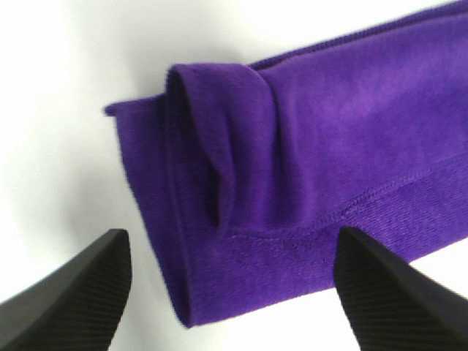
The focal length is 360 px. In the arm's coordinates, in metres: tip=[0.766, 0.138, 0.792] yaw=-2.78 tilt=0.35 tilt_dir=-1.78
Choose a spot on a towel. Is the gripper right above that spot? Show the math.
Towel: pixel (254, 159)
Going straight down, the gripper lands at: (207, 215)
Gap right in the picture ≈ 0.018 m
Gap up in the picture ≈ 0.028 m
Picture right, in the arm's axes = (cos(yaw), sin(yaw)) = (cos(-2.78), sin(-2.78)) = (-0.935, -0.354)
Picture up, in the arm's axes = (-sin(yaw), cos(yaw)) = (0.354, -0.935)
Move = gap right * picture right + gap up * picture up = 0.018 * (-0.935, -0.354) + 0.028 * (0.354, -0.935) = (-0.007, -0.033) m
New position = tip + move = (0.766, 0.138) + (-0.007, -0.033) = (0.759, 0.105) m
Distance to move = sqrt((-0.007)^2 + (-0.033)^2) = 0.034 m
Lined up (within 0.02 m)? 0.034 >= 0.02, so no
